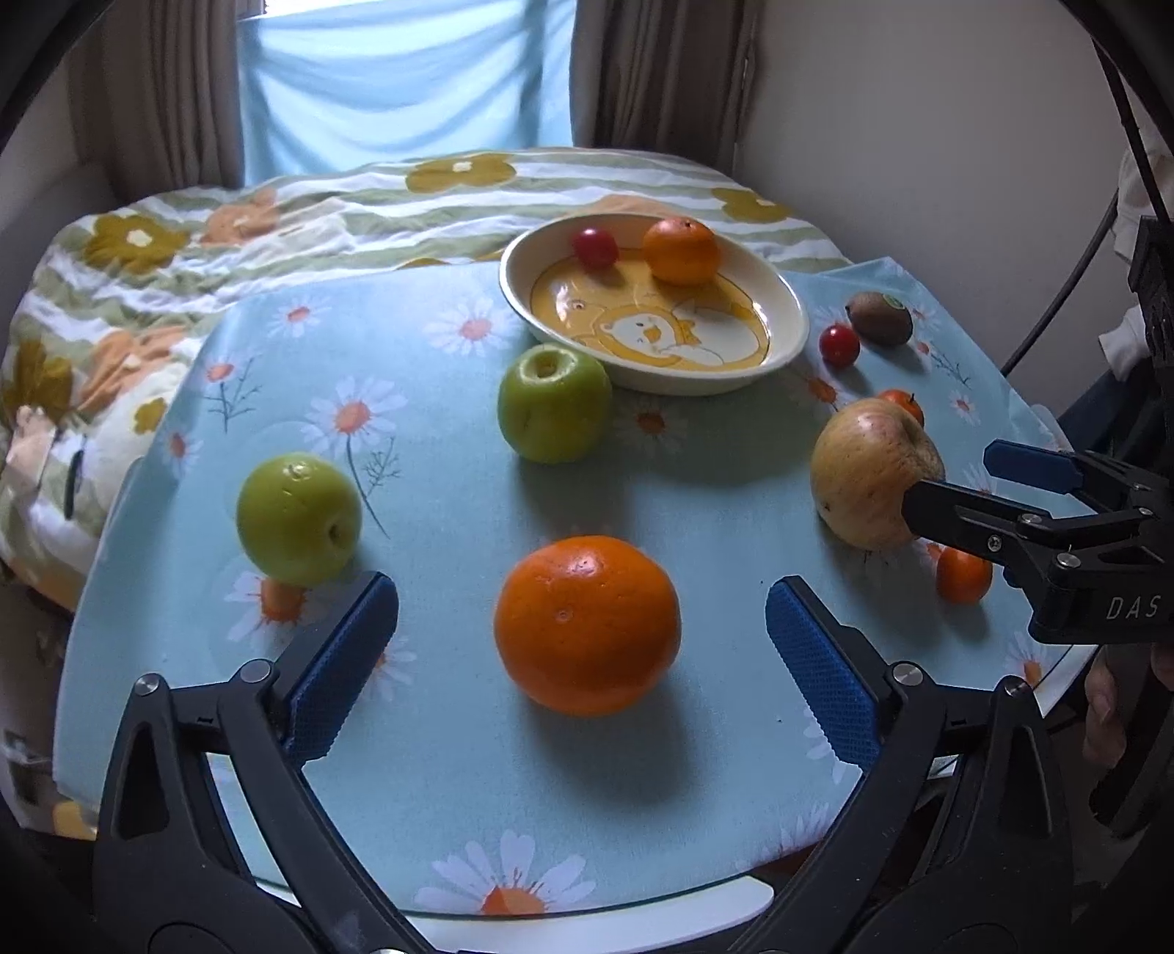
How much jaw opening does the green apple at (556,392) require (m)? Answer in a sentence.
=> The real width of the green apple at (556,392) is roughly 0.047 m.
how far the green apple at (556,392) from the smaller orange at (963,574)
Measure in m. Answer in a sentence.
=> The distance from the green apple at (556,392) to the smaller orange at (963,574) is 0.222 m.
Which of the bowl at (662,339) or the green apple at (556,392) is the shorter distance from the camera? Answer in a sentence.
=> Weighing the bowl at (662,339) against the green apple at (556,392) for camera distance, the nearer is the green apple.
Estimate depth: the smaller orange at (963,574). Measure in m. Answer in a sentence.
=> The distance from the camera to the smaller orange at (963,574) is 0.162 m.
